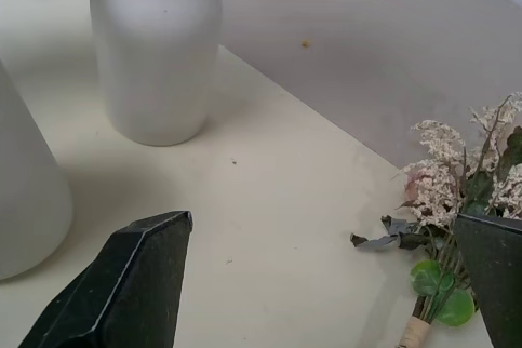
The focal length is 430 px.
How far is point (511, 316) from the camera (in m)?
0.080
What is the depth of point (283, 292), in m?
0.281
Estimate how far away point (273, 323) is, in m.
0.268
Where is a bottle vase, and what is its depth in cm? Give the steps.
Position in the image: (156, 43)
Opposite edges: (93, 34), (219, 34)
Apparent size = 219 - 93 = 126 px
Physical size ≈ 7.4 cm
Distance = focal length * physical size / apparent size = 430 * 7.4 / 126 = 25.3 cm
